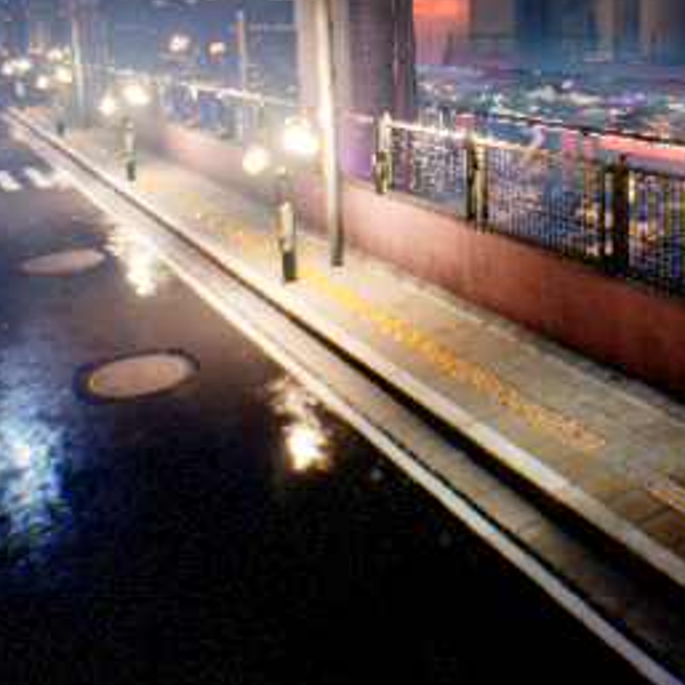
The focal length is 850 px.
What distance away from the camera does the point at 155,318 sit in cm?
1235

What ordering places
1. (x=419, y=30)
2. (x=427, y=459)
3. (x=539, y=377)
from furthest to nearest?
1. (x=419, y=30)
2. (x=539, y=377)
3. (x=427, y=459)

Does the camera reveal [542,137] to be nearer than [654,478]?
No

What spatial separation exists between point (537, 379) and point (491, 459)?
152 centimetres

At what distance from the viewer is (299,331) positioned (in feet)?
37.3

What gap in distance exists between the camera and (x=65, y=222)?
1830 cm

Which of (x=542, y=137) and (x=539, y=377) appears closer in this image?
(x=539, y=377)

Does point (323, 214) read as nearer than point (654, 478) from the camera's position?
No

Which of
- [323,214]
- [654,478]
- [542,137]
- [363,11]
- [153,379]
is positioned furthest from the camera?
[542,137]

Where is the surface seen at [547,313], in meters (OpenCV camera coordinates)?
(2.38, -0.34, 9.77)

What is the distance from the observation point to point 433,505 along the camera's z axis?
7.49m

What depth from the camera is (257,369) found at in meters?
10.4

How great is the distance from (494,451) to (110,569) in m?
3.15

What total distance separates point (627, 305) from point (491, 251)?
2.39 meters

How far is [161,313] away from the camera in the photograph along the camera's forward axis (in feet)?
41.1

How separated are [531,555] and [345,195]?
27.7 ft

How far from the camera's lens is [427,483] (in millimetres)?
7796

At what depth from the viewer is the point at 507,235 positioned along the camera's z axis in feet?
33.1

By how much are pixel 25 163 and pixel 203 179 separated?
26.5 feet

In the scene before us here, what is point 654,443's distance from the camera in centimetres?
759

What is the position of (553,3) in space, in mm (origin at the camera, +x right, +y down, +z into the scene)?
(14621, -23347, 54882)

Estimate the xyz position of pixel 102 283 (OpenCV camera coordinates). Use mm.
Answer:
(-3666, -1016, 14055)

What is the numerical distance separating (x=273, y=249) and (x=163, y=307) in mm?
2433
